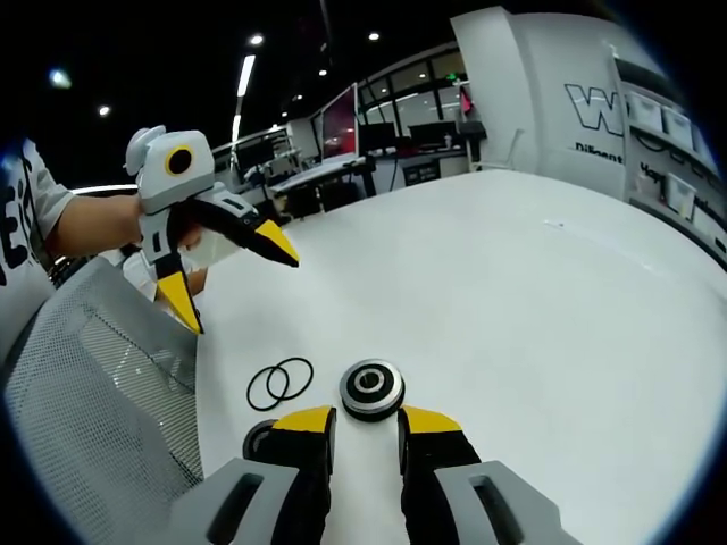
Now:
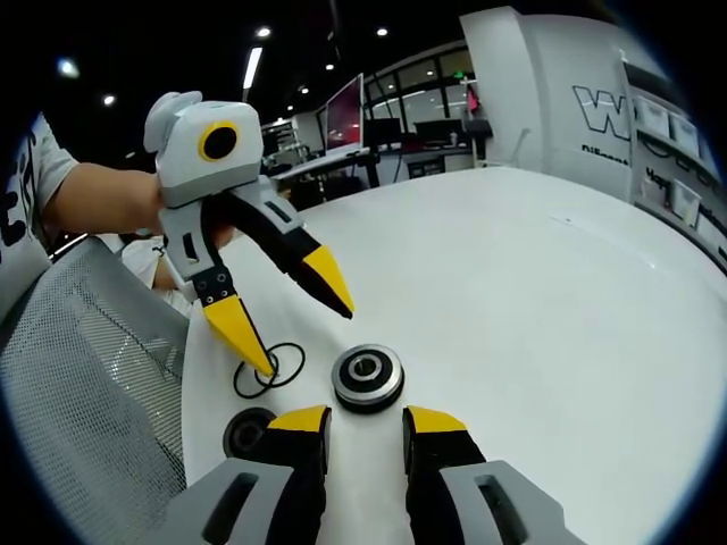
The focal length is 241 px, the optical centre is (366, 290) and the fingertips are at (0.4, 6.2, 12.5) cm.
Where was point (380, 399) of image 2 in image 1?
[383, 408]
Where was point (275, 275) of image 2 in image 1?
[278, 288]
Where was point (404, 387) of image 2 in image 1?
[405, 397]
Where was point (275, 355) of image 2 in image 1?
[285, 370]
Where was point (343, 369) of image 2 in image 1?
[350, 382]
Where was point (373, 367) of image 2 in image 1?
[376, 380]
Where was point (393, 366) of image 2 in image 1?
[394, 378]
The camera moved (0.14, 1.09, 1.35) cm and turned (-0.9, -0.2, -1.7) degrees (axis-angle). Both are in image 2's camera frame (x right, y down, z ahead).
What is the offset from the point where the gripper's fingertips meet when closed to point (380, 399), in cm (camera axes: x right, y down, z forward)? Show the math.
Same point in image 1: (383, 408)
Lens distortion: small
Corrected for the turn = (383, 408) rotated by (0.9, 0.2, 1.7) degrees = (380, 404)
Parallax in y = 404 - 399 = 5 px, too small to triangulate
Depth ≈ 11.8 cm
Right of the camera ≈ 0.8 cm
Down from the camera ≈ 5.8 cm
Offset = (right, down, depth) - fingertips = (0.8, 5.8, 11.8) - (0.4, 6.2, 12.5) = (0.4, -0.4, -0.7) cm
Is that point where the fingertips would close? yes
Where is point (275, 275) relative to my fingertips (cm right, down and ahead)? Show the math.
Same point in image 1: (278, 288)
Lens distortion: small
Corrected for the turn = (278, 288) rotated by (0.9, 0.2, 1.7) degrees = (279, 282)
Parallax in y = 282 - 275 = 7 px, too small to triangulate
Depth ≈ 29.4 cm
Right of the camera ≈ -11.7 cm
Down from the camera ≈ -1.9 cm
Offset = (right, down, depth) - fingertips = (-11.7, -1.9, 29.4) - (0.4, 6.2, 12.5) = (-12.1, -8.1, 16.9) cm
Is that point where the fingertips would close? no
